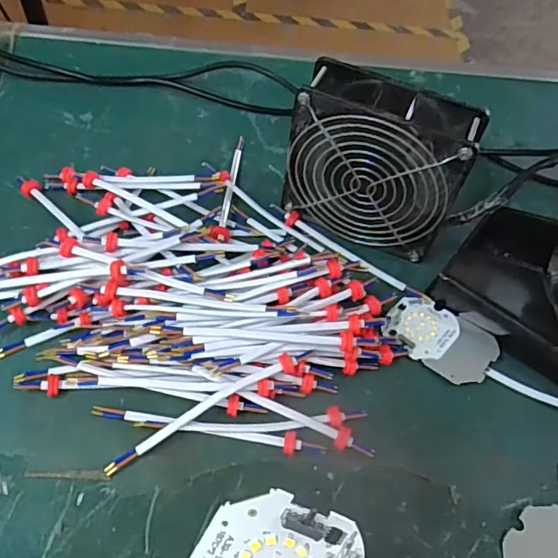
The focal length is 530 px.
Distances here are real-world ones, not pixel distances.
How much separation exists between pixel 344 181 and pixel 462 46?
70.71 inches

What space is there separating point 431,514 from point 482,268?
192 mm

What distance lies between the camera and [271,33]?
72.06 inches

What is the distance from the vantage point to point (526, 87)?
0.54 meters

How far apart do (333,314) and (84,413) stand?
165 millimetres

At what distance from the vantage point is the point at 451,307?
0.38 metres

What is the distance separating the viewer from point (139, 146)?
1.500 feet

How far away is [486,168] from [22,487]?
0.43 m

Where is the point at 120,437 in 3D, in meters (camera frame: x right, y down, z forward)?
(-0.095, 0.094, 0.316)

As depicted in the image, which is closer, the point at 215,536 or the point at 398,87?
the point at 215,536

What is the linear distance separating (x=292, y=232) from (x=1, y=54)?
13.53 inches

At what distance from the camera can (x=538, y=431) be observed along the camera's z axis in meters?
0.34

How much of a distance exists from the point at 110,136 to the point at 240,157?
0.12 meters

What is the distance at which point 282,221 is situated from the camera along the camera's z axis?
0.42 m

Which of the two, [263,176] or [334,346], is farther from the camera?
[263,176]

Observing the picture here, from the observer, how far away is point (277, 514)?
0.512 ft

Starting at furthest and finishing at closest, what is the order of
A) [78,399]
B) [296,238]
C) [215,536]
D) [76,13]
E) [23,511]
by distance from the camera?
[76,13] → [296,238] → [78,399] → [23,511] → [215,536]

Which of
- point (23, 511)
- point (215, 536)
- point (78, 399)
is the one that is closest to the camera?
point (215, 536)

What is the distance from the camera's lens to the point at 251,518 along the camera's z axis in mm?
156

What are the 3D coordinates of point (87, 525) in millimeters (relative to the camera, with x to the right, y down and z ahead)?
(-106, 137, 293)

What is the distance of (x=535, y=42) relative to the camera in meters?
2.04

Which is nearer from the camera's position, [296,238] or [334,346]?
[334,346]

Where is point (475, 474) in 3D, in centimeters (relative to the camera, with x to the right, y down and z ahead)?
(12.0, 12.0, 32.3)
